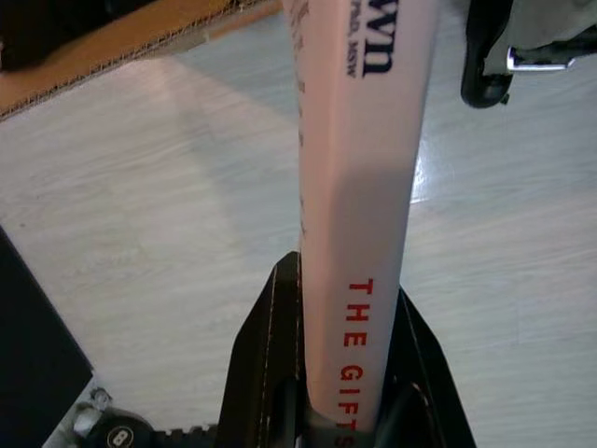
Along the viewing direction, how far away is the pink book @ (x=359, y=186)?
The pink book @ (x=359, y=186) lies at roughly 5.5cm from the camera.
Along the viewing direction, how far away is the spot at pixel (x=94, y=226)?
The spot at pixel (x=94, y=226) lies at roughly 71.2cm from the camera.
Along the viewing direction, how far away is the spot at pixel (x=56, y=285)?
The spot at pixel (x=56, y=285) lies at roughly 78.4cm from the camera.
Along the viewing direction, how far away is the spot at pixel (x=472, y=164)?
The spot at pixel (x=472, y=164) lies at roughly 59.1cm from the camera.
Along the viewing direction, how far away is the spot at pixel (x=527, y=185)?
The spot at pixel (x=527, y=185) lies at roughly 59.0cm from the camera.
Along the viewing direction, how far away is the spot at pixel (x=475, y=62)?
The spot at pixel (x=475, y=62) lies at roughly 50.0cm from the camera.
